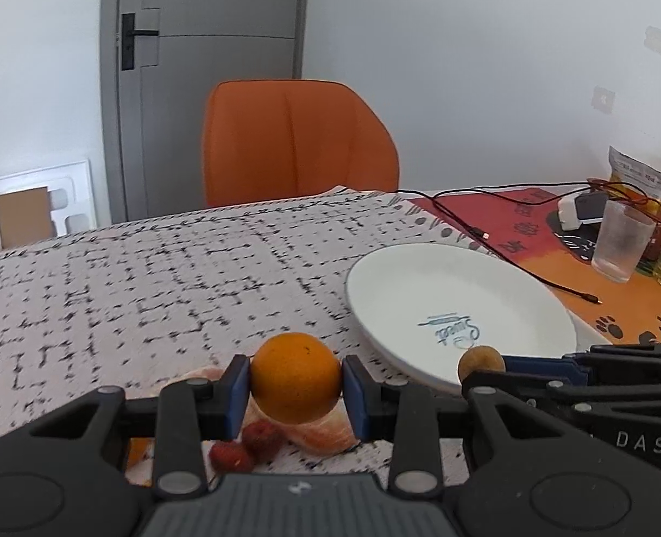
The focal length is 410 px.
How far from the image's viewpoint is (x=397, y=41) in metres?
1.17

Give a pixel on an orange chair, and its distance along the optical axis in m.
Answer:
[297,151], 0.861 m

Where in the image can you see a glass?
[621,243]

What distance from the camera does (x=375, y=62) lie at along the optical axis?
4.229 feet

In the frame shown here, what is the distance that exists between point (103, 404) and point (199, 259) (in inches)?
13.27

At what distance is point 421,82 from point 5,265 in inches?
46.30

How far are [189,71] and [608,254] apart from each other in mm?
1568

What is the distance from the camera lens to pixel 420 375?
253 mm

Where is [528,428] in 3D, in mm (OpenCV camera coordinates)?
(45, 36, 78)

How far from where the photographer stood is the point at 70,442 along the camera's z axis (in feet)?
0.20

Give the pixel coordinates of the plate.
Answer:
(411, 286)

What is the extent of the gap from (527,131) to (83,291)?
0.98 m

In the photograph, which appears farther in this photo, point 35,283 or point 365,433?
point 35,283

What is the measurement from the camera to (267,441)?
21.4cm

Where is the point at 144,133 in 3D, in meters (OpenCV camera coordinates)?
(-0.750, -0.553, 1.457)

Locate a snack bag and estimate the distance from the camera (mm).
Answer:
[637, 175], 592 mm

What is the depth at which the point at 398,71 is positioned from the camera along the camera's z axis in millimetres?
1210

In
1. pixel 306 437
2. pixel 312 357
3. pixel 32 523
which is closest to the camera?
pixel 32 523

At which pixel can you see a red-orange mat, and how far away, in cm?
(509,216), 65.1 cm

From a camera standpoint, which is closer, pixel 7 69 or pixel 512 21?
pixel 512 21

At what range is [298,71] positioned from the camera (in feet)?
5.57

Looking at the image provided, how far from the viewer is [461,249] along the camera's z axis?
405 mm
